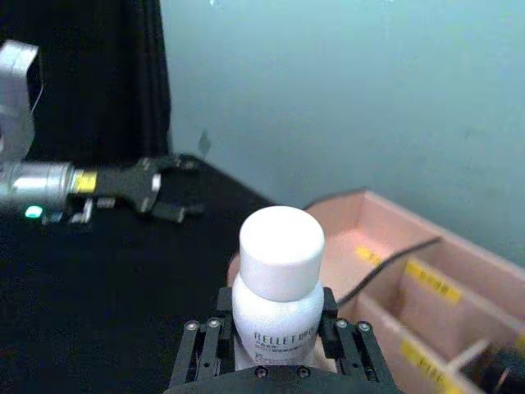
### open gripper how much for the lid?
~30 mm

